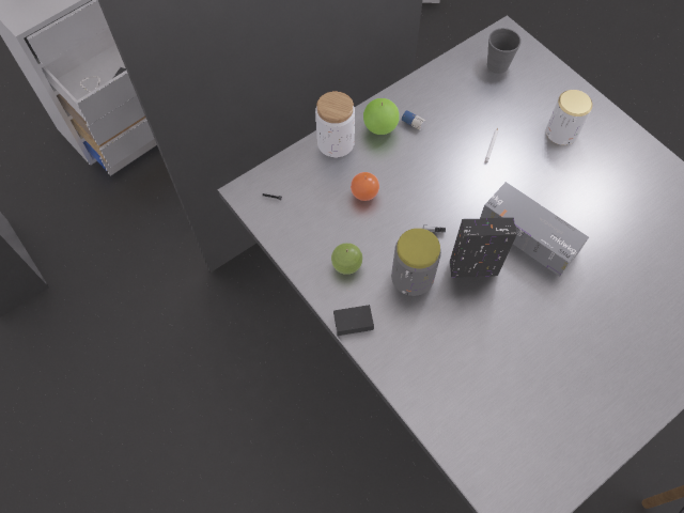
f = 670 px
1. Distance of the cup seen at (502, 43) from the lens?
1.61 m
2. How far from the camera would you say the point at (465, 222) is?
1.23 m
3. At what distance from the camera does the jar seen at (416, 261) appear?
1.24 m
